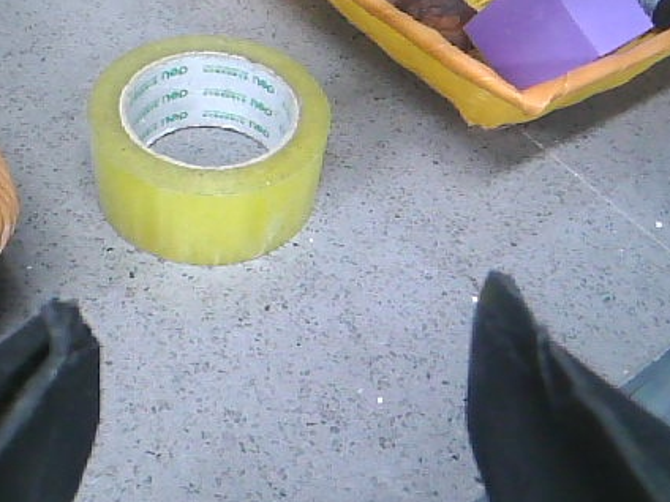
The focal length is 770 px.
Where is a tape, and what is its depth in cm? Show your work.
Location: (184, 212)
Endpoints: (92, 150), (324, 150)
Span in pixels = 324 − 92 = 232 px
True span ≈ 10.1 cm
Distance = focal length × true span / span in pixels = 770 × 10.1 / 232 = 33.5 cm
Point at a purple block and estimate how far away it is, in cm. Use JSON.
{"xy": [566, 11], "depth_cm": 39.0}
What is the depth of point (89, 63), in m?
0.441
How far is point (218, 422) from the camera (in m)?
0.301
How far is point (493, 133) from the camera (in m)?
0.436
